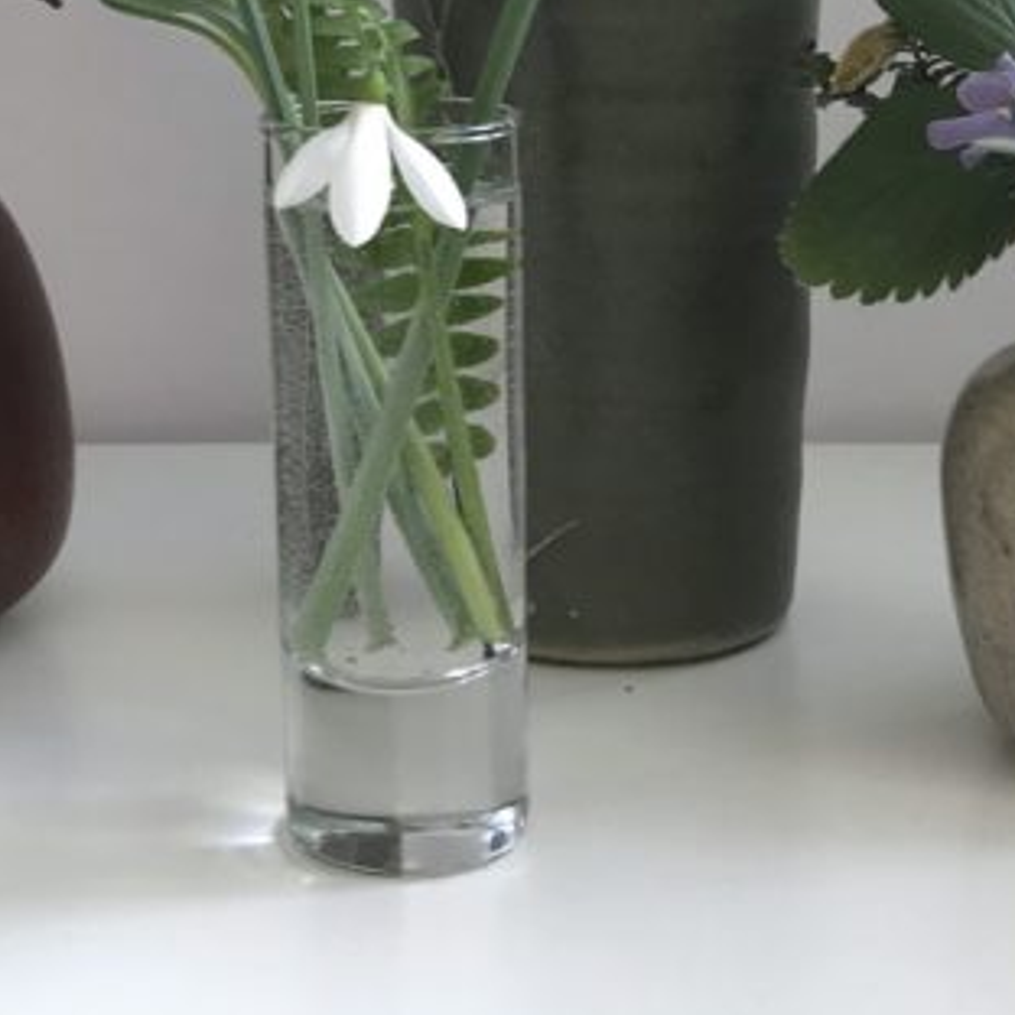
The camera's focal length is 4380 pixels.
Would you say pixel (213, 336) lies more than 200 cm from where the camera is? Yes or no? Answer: no
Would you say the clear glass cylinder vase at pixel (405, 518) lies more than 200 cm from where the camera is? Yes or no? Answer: no
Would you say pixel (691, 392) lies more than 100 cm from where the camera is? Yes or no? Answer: no
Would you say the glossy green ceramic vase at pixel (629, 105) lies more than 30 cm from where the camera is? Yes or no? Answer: yes
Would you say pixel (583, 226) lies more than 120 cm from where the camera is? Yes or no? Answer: no
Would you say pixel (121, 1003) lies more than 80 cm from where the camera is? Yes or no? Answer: no
